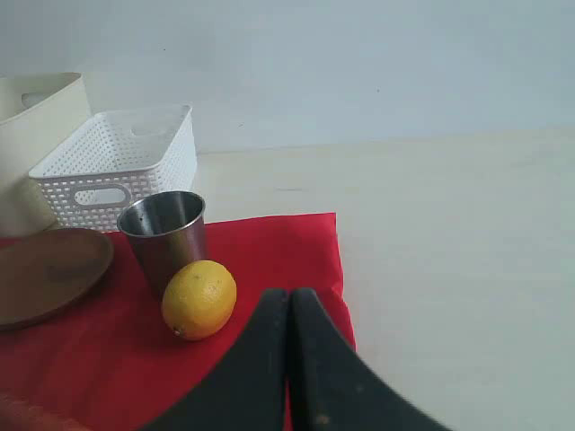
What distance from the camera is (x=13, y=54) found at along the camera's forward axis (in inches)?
25.47

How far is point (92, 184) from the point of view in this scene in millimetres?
477

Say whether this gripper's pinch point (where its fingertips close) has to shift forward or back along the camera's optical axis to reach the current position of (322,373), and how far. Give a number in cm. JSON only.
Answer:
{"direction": "back", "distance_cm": 4.4}

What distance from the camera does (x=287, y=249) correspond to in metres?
0.43

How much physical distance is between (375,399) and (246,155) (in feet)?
2.06

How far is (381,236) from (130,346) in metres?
0.26

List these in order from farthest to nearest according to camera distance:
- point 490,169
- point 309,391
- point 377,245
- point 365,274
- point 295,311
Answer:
point 490,169, point 377,245, point 365,274, point 295,311, point 309,391

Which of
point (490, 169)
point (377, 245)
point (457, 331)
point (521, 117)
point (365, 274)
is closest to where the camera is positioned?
point (457, 331)

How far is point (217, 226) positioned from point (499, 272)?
280 mm

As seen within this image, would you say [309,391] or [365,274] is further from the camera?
[365,274]

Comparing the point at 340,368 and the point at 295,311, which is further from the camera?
the point at 295,311

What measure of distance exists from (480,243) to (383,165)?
0.20 m

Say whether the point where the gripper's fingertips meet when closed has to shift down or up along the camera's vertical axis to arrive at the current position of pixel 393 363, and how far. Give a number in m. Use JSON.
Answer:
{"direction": "down", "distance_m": 0.090}

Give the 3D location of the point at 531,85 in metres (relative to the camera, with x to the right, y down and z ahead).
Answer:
(0.348, -0.158, 0.634)

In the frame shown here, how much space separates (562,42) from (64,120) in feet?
2.19

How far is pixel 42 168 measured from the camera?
50.0cm

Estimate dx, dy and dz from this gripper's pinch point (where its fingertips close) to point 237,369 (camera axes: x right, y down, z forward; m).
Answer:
(-0.010, -0.004, -0.043)

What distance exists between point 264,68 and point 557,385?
50.7cm

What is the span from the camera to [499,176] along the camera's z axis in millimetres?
558

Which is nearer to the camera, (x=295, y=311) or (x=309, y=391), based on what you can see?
(x=309, y=391)

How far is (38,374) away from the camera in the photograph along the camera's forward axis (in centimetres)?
34.8

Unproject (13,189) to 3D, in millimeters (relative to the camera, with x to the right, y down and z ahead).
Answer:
(-305, -9, 501)

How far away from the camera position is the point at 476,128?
67.1 cm

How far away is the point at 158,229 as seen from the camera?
437 millimetres

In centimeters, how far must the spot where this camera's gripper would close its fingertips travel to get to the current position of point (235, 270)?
31.1

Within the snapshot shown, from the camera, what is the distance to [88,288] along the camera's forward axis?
1.348ft

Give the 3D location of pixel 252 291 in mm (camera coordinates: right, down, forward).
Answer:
(-30, 86, 403)
